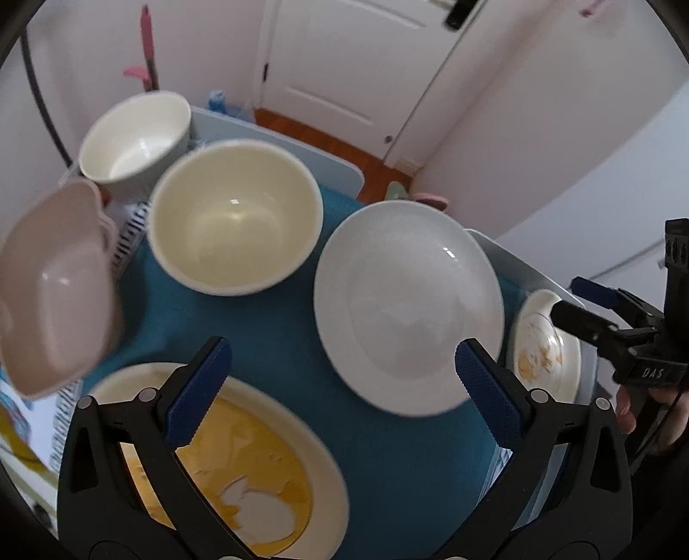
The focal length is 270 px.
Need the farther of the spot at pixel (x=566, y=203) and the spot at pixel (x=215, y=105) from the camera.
The spot at pixel (x=215, y=105)
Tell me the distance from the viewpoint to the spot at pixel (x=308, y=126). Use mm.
~1376 millimetres
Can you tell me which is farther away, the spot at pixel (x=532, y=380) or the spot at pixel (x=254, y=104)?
The spot at pixel (x=254, y=104)
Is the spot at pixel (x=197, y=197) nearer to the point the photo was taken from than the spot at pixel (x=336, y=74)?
Yes
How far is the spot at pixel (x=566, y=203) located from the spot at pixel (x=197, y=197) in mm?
~562 millimetres
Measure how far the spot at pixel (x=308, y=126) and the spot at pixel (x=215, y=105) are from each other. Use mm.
~828 millimetres
